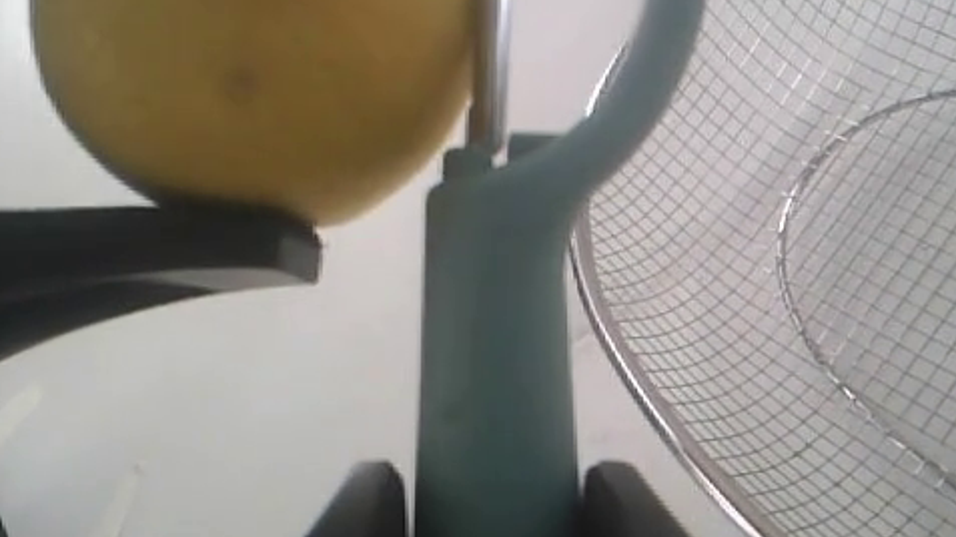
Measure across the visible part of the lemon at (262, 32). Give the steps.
True span ~ 5.3 cm
Edge pixels: (33, 32), (471, 32)
Span in the image = 471 - 33 = 438 px
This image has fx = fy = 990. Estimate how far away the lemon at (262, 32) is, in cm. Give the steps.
Depth = focal length * true span / span in the image = 990 * 5.3 / 438 = 12.0 cm
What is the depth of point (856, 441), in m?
0.293
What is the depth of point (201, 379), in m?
0.446
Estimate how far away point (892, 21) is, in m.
0.332
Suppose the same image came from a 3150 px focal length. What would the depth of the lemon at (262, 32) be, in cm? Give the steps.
Depth = focal length * true span / span in the image = 3150 * 5.3 / 438 = 38.1 cm
